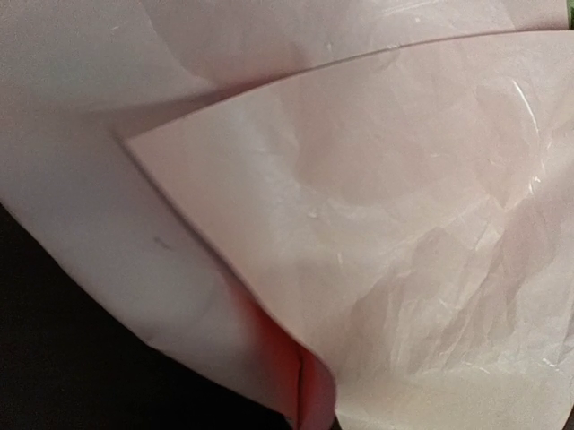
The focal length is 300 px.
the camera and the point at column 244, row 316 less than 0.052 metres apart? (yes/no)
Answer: no
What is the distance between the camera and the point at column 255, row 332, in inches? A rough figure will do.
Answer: 4 inches
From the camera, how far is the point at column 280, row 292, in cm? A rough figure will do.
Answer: 9 centimetres
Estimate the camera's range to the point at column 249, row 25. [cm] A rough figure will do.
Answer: 7 centimetres
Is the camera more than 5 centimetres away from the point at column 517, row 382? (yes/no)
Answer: yes
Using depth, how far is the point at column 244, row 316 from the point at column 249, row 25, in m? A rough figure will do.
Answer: 0.09 metres
